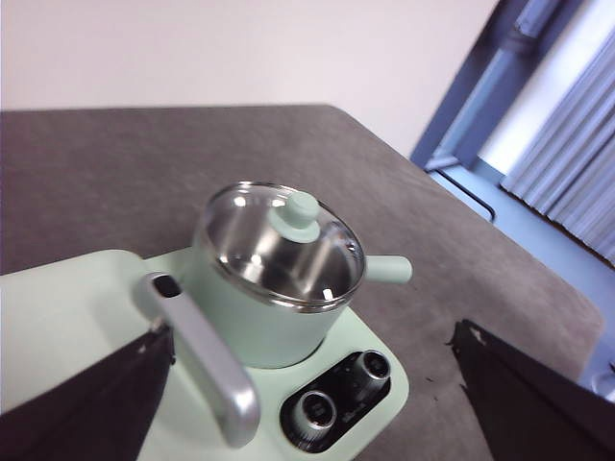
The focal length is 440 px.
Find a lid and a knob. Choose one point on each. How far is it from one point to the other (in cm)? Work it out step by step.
Lid: at (276, 242), depth ≈ 36.8 cm
Knob: at (314, 413), depth ≈ 35.8 cm
Difference in the image plane ≈ 14.3 cm
Depth difference = 36.8 - 35.8 = 1.0 cm
Total distance = sqrt(difference in the image plane^2 + depth difference^2) = sqrt(14.3^2 + 1.0^2) = 14.3 cm
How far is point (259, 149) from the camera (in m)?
0.81
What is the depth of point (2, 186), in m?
0.50
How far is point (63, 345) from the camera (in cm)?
30.2
